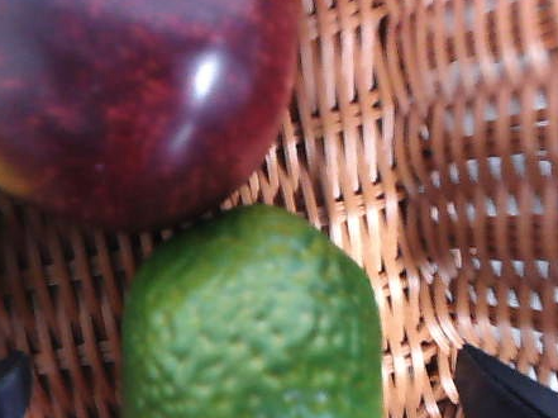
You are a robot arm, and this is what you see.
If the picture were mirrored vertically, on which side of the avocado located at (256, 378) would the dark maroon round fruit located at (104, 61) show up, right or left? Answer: left
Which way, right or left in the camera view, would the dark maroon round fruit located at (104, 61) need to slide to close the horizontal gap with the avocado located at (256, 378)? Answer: right
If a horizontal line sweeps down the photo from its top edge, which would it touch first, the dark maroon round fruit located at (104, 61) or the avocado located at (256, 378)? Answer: the dark maroon round fruit
